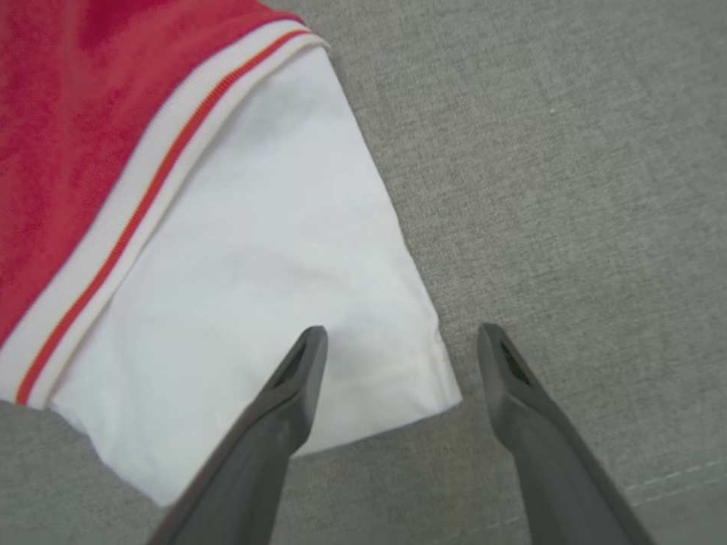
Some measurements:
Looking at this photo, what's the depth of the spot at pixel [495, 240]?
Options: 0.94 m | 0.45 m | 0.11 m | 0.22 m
0.11 m
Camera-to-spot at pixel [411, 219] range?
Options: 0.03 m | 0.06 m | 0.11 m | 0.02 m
0.11 m
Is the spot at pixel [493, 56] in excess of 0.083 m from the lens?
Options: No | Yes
Yes
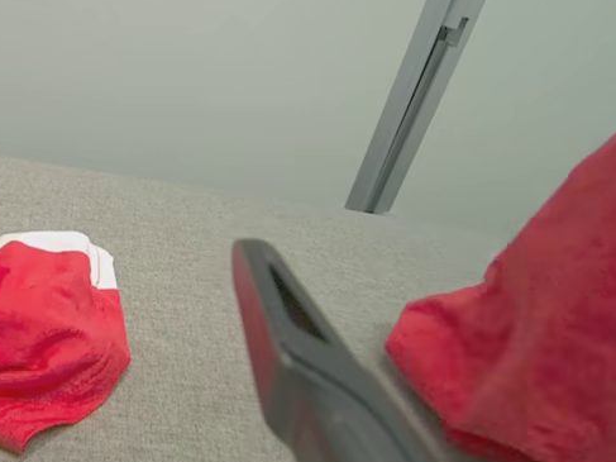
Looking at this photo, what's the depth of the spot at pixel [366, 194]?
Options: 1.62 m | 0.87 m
0.87 m
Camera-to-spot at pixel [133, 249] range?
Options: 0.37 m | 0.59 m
0.37 m
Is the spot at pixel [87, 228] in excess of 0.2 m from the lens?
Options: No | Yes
Yes
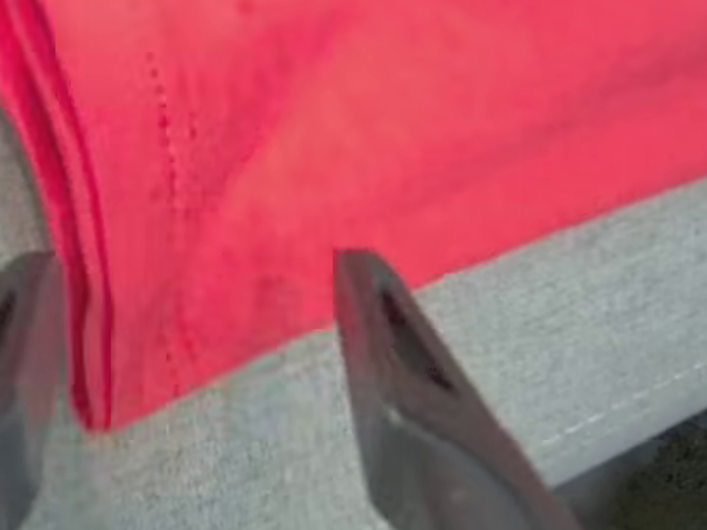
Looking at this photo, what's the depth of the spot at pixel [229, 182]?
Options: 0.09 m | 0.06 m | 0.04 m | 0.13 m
0.13 m
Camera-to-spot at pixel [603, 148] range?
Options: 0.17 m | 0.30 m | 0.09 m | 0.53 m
0.17 m
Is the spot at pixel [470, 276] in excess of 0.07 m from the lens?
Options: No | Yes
Yes
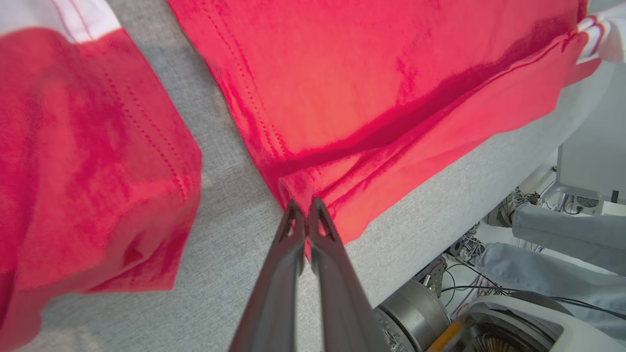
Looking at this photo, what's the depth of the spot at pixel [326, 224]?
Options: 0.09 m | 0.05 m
0.09 m
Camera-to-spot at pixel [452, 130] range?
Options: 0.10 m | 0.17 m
0.17 m
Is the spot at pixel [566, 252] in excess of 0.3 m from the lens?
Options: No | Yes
Yes
